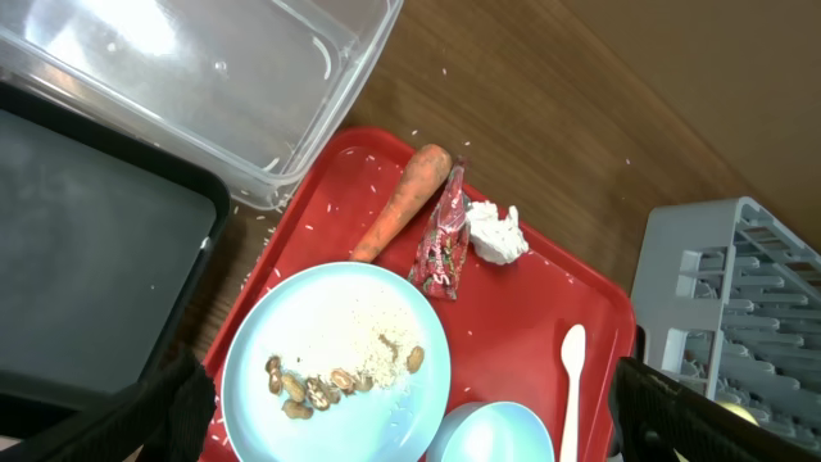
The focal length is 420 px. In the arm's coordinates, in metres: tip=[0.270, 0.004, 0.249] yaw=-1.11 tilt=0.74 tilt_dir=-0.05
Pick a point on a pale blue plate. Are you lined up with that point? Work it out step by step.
Pale blue plate: pixel (377, 427)
Where the gripper would land, going straight down: (275, 324)
Error right in the picture ≈ 0.089 m
Error up in the picture ≈ -0.087 m
Picture right, in the arm's axes = (cos(yaw), sin(yaw)) = (cos(-1.11), sin(-1.11)) = (0.445, -0.896)
Picture up, in the arm's axes = (-sin(yaw), cos(yaw)) = (0.896, 0.445)
Move = error right × picture right + error up × picture up = 0.089 × (0.445, -0.896) + (-0.087) × (0.896, 0.445) = (-0.038, -0.118) m
New position = tip + move = (0.270, 0.004) + (-0.038, -0.118) = (0.232, -0.114) m
Length of the move = √((-0.038)² + (-0.118)²) = 0.124 m
Lined up (within 0.02 m)? 0.124 ≥ 0.02, so no
